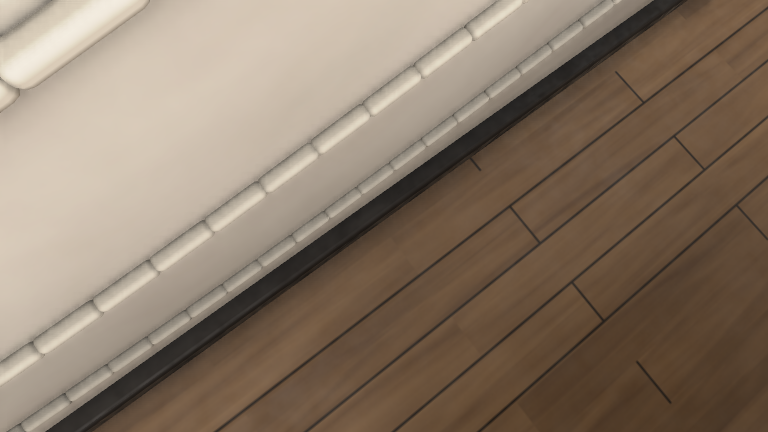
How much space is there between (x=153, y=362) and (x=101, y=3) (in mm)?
701

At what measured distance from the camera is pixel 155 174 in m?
0.300

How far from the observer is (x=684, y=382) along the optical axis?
2.794 ft

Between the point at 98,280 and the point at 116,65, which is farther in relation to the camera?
the point at 98,280

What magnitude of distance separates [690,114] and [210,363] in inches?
41.68

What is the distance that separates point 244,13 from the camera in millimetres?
229

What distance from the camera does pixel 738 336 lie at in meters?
0.879

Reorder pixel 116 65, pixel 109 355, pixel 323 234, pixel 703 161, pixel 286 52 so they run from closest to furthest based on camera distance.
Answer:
1. pixel 116 65
2. pixel 286 52
3. pixel 109 355
4. pixel 323 234
5. pixel 703 161

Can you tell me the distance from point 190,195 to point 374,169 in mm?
330

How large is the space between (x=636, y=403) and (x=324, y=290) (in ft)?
1.937

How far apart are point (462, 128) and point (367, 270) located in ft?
0.993

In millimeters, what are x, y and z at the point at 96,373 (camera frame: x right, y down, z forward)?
(-365, 200, 597)

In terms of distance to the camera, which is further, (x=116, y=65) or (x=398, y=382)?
(x=398, y=382)

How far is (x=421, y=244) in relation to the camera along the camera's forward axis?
874mm

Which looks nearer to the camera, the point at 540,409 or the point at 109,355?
the point at 109,355

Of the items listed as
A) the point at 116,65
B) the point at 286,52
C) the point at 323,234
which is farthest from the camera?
the point at 323,234

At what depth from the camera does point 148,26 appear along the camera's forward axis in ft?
0.651

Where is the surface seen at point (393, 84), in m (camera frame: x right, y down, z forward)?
(0.008, -0.117, 0.417)

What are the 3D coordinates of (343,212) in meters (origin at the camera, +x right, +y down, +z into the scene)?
(-0.065, -0.006, 0.760)

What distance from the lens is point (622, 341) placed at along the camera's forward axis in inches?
33.87

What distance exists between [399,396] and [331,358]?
0.134 metres

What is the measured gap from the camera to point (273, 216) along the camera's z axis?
21.08 inches

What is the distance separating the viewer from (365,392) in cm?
80.6
